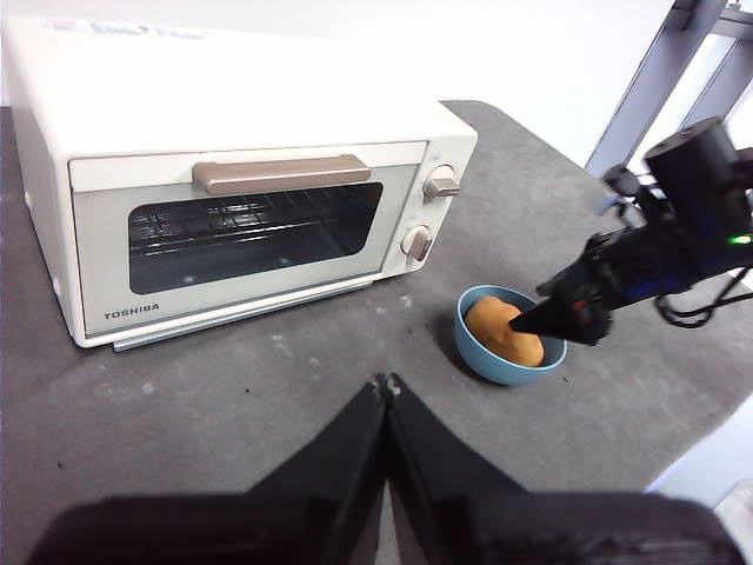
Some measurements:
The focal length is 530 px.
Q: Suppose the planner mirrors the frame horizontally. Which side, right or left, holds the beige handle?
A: Right
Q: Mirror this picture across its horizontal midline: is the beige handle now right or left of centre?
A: Left
